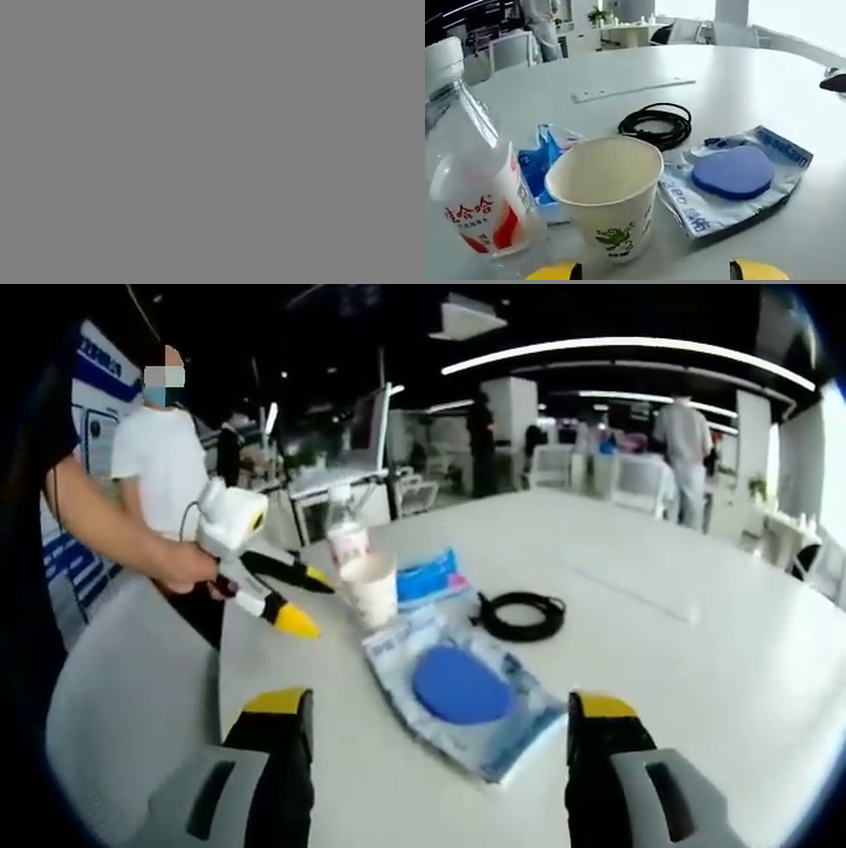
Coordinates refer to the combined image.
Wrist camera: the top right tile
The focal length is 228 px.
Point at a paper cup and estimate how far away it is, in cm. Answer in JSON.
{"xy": [605, 194], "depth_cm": 16.9}
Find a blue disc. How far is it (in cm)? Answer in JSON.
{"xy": [735, 174], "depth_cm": 23.8}
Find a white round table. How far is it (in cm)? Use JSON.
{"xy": [768, 66], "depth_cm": 77.1}
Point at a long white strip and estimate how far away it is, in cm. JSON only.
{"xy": [631, 90], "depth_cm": 47.2}
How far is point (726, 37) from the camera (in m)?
1.330
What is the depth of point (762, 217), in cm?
20.5
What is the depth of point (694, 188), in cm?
23.1
